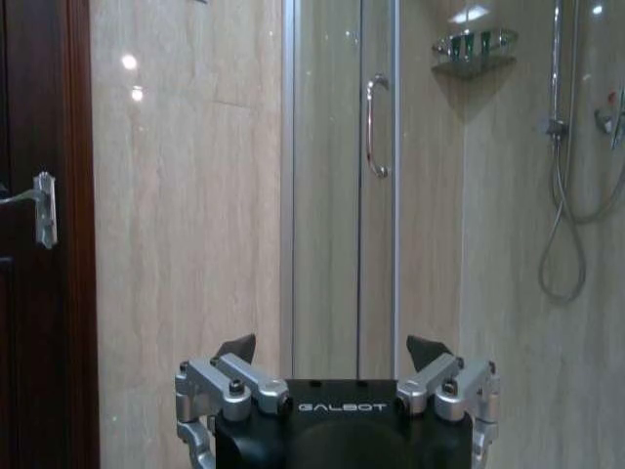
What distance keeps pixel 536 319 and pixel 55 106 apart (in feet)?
5.23

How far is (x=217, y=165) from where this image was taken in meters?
0.94

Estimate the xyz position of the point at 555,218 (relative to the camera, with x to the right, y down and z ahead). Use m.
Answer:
(0.828, -0.048, 1.100)

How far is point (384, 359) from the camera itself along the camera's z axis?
662mm

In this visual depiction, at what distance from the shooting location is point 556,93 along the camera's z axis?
3.565 feet

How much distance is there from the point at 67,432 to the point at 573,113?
165.7 cm

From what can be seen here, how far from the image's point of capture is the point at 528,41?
119.0 centimetres

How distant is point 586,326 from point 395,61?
0.94 m

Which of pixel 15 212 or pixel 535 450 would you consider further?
pixel 535 450

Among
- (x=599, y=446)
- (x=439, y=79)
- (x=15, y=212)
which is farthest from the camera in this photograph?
(x=439, y=79)

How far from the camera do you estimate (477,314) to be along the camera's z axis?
134.9cm

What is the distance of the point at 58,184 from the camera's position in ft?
2.75

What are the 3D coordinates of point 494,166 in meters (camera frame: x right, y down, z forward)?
(0.729, -0.216, 1.300)

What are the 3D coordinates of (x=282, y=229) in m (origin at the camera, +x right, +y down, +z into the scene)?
(-0.107, -0.020, 1.018)

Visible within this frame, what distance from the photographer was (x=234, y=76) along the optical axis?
0.95m

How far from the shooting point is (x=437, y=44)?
52.61 inches

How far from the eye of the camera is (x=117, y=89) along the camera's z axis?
0.82 m

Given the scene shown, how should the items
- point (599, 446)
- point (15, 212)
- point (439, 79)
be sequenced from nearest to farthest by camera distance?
1. point (15, 212)
2. point (599, 446)
3. point (439, 79)

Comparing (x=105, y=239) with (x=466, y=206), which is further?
(x=466, y=206)

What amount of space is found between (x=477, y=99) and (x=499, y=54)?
15.5 cm

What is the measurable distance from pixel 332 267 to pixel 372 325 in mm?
398

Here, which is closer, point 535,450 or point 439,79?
point 535,450

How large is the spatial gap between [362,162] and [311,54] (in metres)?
0.50
